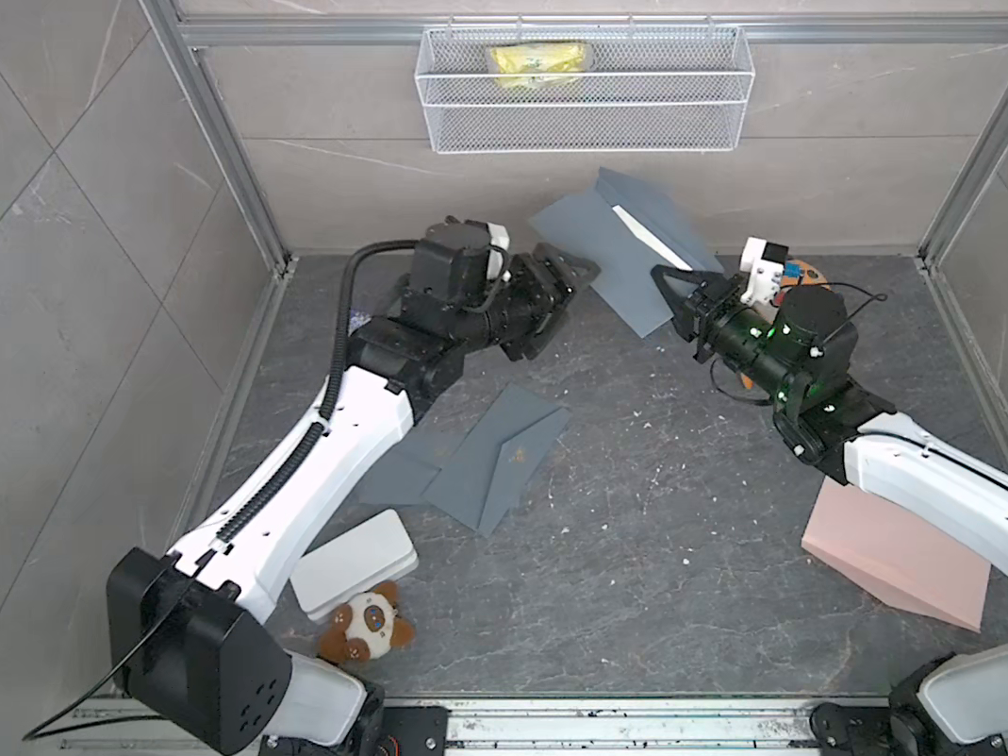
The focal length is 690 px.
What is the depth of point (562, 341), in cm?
110.9
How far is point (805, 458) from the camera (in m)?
0.624
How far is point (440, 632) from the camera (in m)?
0.834
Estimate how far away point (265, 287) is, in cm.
126.0
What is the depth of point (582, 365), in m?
1.085
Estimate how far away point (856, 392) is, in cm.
64.0
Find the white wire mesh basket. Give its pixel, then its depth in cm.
(652, 97), 89.9 cm
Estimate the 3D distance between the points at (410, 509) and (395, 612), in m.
0.142
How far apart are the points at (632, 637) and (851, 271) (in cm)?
73.2
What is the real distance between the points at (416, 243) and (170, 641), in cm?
32.5
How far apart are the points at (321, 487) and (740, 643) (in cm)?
58.4
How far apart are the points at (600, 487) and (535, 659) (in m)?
0.232
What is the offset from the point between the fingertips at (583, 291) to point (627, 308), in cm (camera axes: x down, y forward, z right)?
1.9, -1.5, 4.8
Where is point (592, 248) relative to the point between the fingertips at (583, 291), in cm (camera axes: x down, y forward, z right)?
-5.0, 3.4, 1.1
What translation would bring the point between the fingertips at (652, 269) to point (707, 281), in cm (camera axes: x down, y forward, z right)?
1.5, -4.1, 5.3
